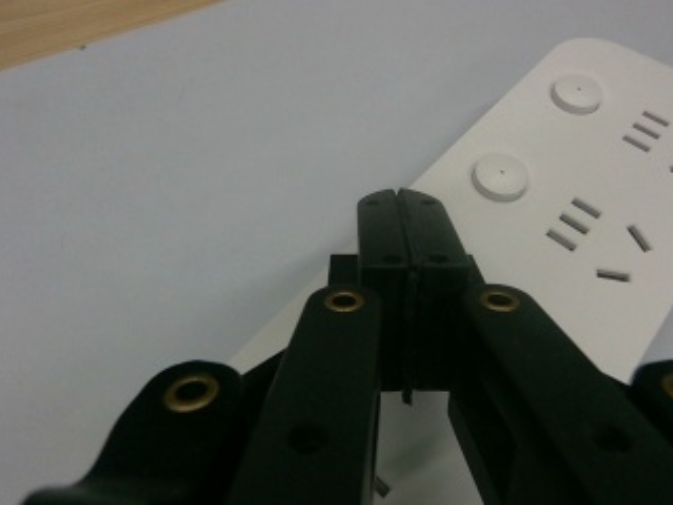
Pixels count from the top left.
The estimated distance from the spot at pixel (444,434) to the power strip at (600,198) is 75 millimeters.
Measured in 3D, the distance from the spot at pixel (22,112) to the spot at pixel (615,278) is 221 millimeters.
Between the power strip at (600,198) and the spot at pixel (22,112), the one more in the foreground is the power strip at (600,198).
The camera depth at the spot at pixel (394,249) is 87 millimeters.
The spot at pixel (444,133) is at a depth of 172 millimeters.
In camera coordinates, the spot at pixel (444,434) has a depth of 87 millimeters.
